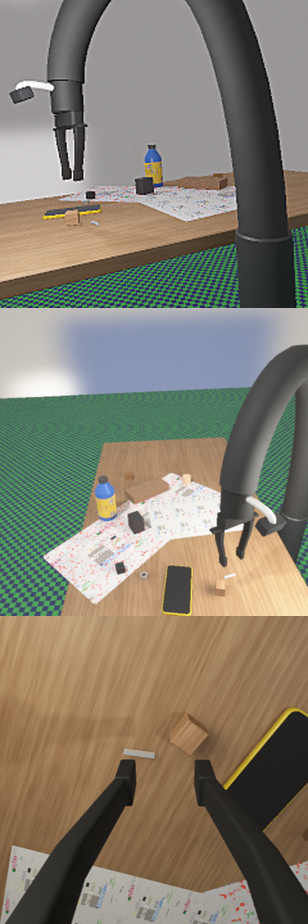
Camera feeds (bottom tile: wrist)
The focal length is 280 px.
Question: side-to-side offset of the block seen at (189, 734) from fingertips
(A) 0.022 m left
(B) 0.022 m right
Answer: B

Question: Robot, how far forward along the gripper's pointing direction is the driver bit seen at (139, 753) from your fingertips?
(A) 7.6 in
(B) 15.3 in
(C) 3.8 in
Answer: C

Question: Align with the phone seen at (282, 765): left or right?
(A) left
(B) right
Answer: B

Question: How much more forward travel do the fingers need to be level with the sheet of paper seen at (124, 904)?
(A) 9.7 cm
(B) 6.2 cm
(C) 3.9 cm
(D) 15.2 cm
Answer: A

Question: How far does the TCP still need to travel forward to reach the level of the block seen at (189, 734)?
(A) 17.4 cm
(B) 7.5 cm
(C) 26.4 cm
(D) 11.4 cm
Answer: B

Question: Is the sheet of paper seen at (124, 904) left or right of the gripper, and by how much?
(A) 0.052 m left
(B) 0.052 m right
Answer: A

